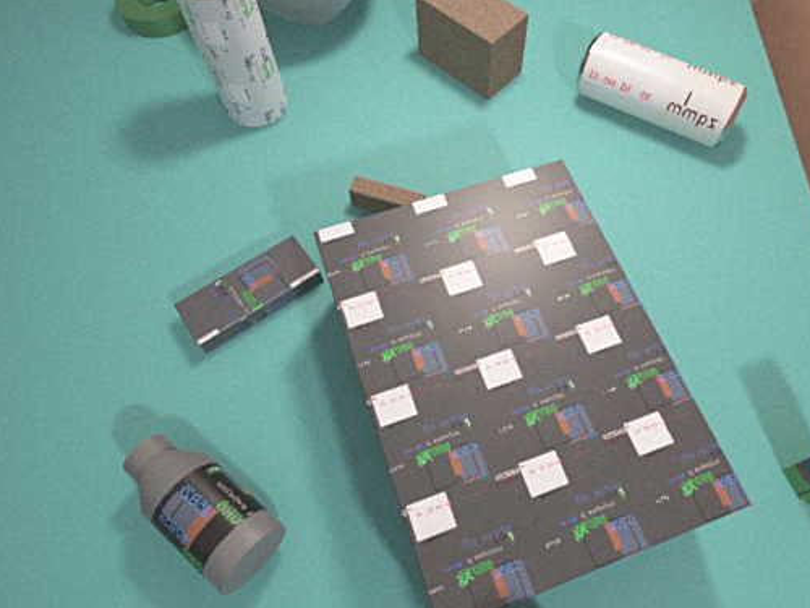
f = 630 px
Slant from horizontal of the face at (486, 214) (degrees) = 0 degrees
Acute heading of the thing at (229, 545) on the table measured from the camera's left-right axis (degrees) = 41 degrees
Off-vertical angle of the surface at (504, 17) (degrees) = 90 degrees
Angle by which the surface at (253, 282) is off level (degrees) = 0 degrees
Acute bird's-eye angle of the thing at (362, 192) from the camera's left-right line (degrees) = 20 degrees
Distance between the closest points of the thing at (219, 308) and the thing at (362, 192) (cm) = 5.6 centimeters
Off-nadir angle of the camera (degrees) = 27 degrees
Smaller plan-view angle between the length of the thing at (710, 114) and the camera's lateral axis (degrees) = 31 degrees
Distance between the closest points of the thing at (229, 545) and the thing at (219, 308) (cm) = 6.7 centimeters
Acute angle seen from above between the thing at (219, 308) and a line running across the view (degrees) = 35 degrees
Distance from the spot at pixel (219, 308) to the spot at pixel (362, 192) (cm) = 13.9 centimeters
